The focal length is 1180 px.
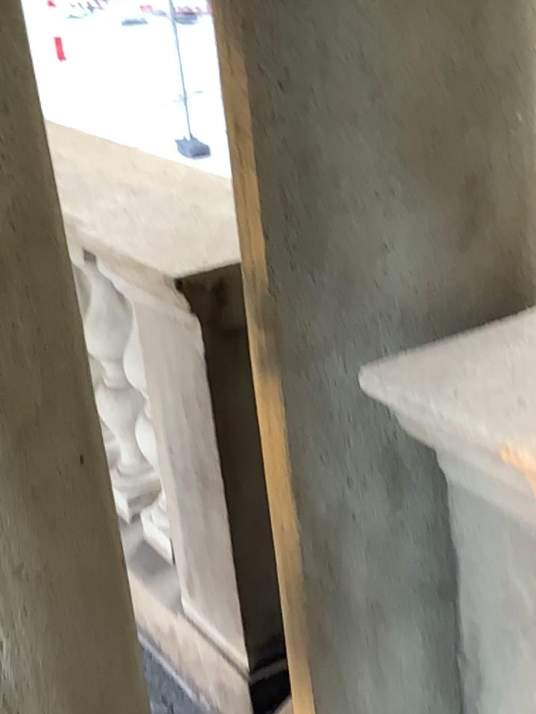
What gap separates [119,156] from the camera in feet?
7.32

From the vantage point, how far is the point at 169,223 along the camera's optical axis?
6.56 feet

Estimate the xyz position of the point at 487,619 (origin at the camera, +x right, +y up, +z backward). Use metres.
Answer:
(0.26, -0.31, -1.40)

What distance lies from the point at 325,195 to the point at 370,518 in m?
0.44

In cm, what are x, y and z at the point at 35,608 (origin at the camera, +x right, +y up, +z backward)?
(-25, -27, -128)

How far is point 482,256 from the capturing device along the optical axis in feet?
4.78

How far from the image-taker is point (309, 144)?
140cm

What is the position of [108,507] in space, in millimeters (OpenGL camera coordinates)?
(-179, -169, -1333)

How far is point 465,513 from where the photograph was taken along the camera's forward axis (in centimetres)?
139

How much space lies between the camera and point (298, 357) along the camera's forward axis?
153 cm

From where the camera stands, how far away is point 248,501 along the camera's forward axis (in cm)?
193

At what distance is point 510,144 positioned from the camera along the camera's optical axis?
143 cm

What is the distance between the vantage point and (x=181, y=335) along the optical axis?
6.60ft

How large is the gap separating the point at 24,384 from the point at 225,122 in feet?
1.53
